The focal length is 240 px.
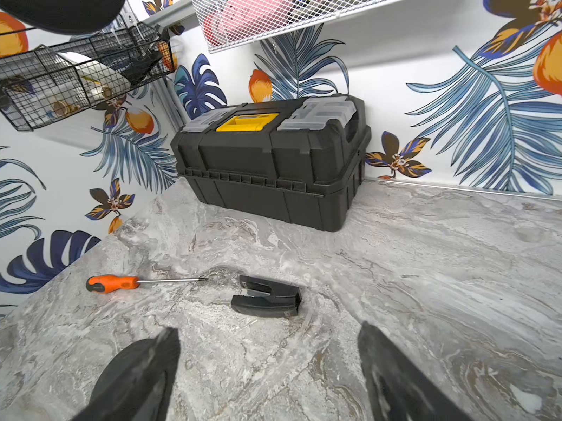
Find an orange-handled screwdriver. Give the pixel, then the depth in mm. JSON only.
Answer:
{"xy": [112, 284], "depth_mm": 453}

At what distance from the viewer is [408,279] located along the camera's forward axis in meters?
0.353

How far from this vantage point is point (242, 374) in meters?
0.307

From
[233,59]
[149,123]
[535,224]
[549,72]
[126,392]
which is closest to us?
[126,392]

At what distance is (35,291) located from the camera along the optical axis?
0.579m

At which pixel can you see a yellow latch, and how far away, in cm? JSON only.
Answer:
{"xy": [248, 123], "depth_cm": 46.7}

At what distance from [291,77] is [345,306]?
45.2 centimetres

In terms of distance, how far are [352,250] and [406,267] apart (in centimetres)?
8.4

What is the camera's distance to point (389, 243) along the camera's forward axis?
0.408m

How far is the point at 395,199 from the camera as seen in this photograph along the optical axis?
0.481 m

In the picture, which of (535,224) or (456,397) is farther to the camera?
(535,224)

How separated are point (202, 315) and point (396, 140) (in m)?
0.484

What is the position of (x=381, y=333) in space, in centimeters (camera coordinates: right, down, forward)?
(3.6, 4.1, 8.8)

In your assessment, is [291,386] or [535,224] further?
[535,224]

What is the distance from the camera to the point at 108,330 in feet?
1.322

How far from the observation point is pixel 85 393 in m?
0.330

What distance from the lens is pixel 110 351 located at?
37.3cm

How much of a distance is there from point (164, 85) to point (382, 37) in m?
0.662

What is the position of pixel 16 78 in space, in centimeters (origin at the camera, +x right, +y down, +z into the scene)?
(-56.9, -26.5, 47.7)

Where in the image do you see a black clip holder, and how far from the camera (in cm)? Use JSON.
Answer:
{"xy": [265, 301], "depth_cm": 34.6}
